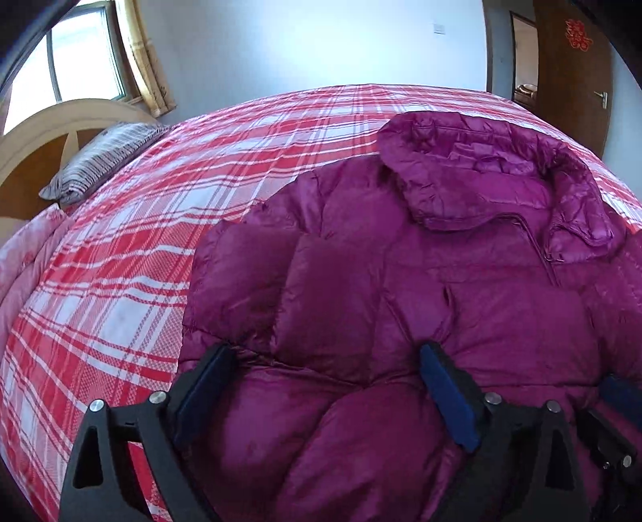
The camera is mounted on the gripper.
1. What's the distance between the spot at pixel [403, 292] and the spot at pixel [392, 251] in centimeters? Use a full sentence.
The distance of the spot at pixel [403, 292] from the spot at pixel [392, 251] is about 2.9 cm.
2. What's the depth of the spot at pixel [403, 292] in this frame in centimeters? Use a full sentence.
Seen from the camera, the spot at pixel [403, 292] lies at a depth of 10.9 cm.
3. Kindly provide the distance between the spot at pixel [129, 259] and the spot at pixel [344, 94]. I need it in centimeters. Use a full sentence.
The spot at pixel [129, 259] and the spot at pixel [344, 94] are 73.6 cm apart.
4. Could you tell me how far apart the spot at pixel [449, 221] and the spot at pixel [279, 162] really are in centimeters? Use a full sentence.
Measured in 3D, the distance from the spot at pixel [449, 221] to the spot at pixel [279, 162] is 23.5 cm.
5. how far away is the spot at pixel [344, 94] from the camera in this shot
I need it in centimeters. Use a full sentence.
From the lens, the spot at pixel [344, 94] is about 61.5 cm away.
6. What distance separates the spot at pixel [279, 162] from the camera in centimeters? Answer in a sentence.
The distance between the camera and the spot at pixel [279, 162] comes out to 29.0 cm.
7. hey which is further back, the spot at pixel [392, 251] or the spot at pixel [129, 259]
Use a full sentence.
Of the spot at pixel [392, 251] and the spot at pixel [129, 259], the one farther from the camera is the spot at pixel [129, 259].
